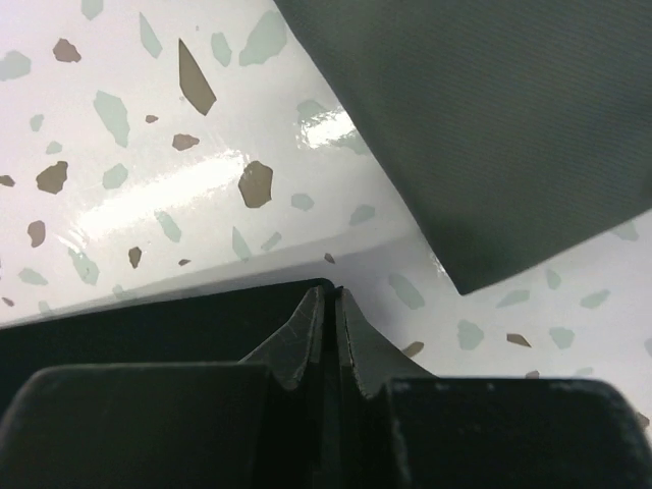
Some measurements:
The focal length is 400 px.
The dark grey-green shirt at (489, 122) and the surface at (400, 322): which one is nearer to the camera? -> The dark grey-green shirt at (489, 122)
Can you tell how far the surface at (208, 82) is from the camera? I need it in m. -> 0.149 meters
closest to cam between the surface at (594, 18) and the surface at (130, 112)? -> The surface at (594, 18)
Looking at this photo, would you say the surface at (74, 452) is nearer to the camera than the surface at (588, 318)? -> Yep
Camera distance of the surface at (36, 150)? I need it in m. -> 0.167 meters
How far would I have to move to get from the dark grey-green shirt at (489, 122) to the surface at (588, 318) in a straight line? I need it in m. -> 0.094 meters
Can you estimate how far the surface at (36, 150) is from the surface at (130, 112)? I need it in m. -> 0.049 meters
